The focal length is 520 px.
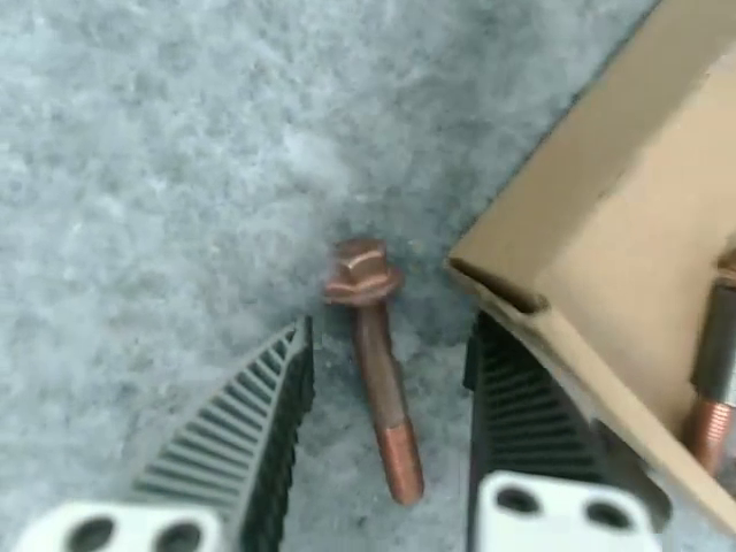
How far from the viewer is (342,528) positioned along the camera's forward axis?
0.450ft

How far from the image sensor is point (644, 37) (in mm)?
127

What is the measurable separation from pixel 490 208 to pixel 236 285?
0.213 ft

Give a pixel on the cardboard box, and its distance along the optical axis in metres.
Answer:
(599, 230), 0.137 metres

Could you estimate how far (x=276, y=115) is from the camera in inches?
4.61

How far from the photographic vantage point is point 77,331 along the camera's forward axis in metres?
0.117

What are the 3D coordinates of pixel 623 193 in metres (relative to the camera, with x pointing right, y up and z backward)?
(0.067, 0.023, -0.137)

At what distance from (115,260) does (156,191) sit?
1.8 centimetres

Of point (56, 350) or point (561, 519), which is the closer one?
point (561, 519)

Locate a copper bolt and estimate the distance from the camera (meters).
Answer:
(375,368), 0.124 meters

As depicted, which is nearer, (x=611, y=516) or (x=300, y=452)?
(x=611, y=516)

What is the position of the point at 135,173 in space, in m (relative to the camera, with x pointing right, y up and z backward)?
(-0.051, 0.023, -0.113)

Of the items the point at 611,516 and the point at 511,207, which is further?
the point at 511,207

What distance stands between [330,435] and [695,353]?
107mm

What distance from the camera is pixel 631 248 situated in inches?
5.51

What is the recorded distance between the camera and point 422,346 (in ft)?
0.439

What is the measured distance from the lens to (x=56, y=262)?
0.371 ft

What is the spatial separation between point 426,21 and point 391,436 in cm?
9.9

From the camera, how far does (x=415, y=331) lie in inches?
5.24
